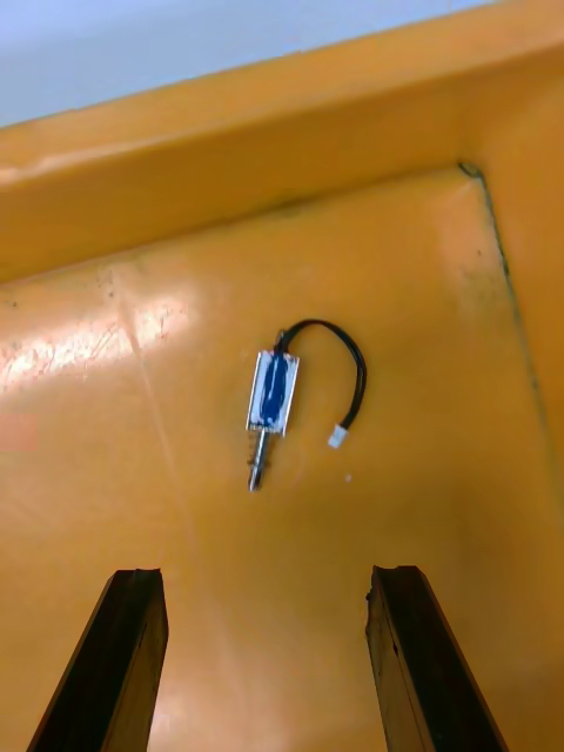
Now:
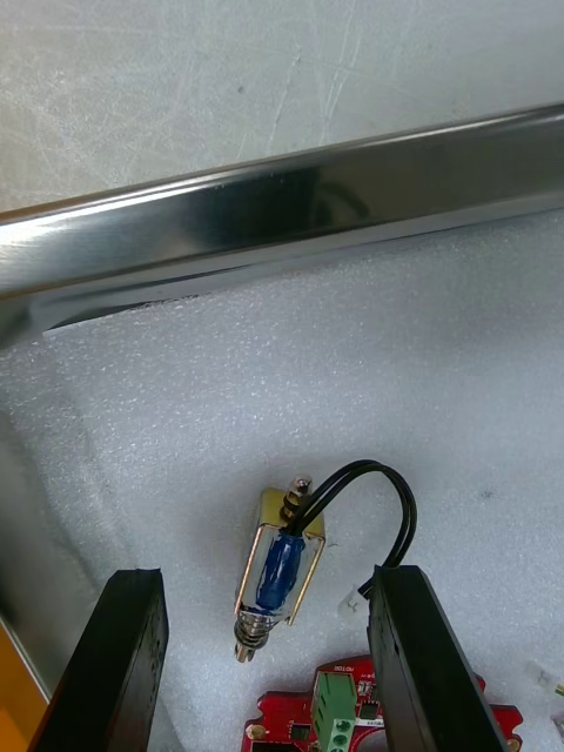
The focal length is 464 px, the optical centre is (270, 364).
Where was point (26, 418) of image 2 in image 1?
out of view
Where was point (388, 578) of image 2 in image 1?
on the gripper
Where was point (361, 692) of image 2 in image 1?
out of view
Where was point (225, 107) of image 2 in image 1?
out of view
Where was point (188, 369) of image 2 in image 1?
out of view
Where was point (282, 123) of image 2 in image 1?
out of view
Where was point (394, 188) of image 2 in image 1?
out of view
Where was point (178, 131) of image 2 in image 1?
out of view
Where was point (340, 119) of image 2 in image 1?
out of view
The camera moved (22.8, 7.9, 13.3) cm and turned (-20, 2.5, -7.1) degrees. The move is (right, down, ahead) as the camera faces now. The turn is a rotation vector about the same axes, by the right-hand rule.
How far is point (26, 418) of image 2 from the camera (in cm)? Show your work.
Match in image 1: out of view, so can't triangulate
Depth by eye ≈ 10.5 cm
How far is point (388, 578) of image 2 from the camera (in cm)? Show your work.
Match in image 1: it moves with the camera, so can't triangulate
Depth by eye ≈ 9.7 cm
